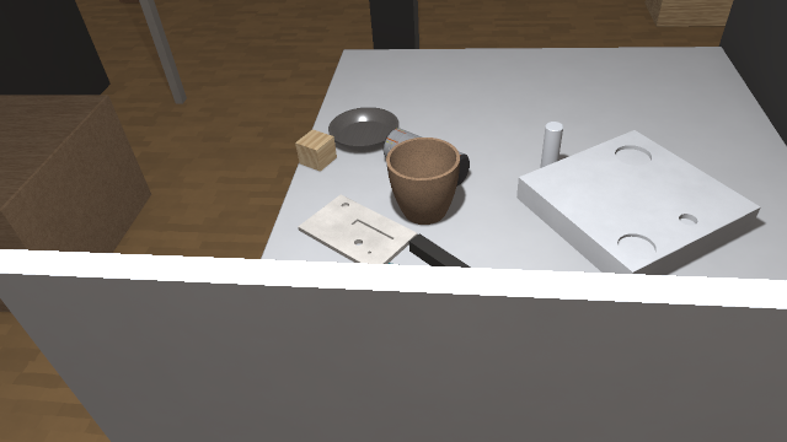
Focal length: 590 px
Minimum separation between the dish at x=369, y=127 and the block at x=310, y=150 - 0.011 meters
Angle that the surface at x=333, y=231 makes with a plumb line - 90°
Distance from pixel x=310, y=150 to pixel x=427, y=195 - 0.242 meters
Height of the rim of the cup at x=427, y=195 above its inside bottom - 0.087 meters
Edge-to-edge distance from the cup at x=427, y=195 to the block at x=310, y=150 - 0.148 meters
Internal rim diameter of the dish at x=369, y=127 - 0.111 meters
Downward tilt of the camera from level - 42°
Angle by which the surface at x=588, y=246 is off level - 90°
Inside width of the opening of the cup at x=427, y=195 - 0.090 meters
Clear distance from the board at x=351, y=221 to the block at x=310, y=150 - 0.078 meters
